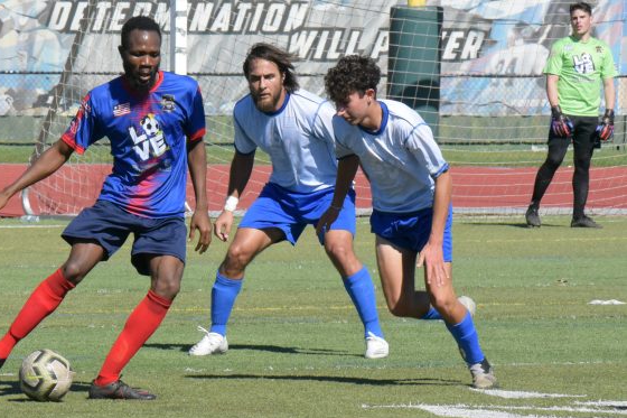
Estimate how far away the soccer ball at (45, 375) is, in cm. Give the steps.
Edges: (18, 375), (72, 375)
Actual span ≈ 26.2 cm
Apparent span = 72 - 18 = 54 px
Focal length ≈ 3210 px
Distance = focal length × actual span / apparent span = 3210 × 26.2 / 54 = 1557.4 cm
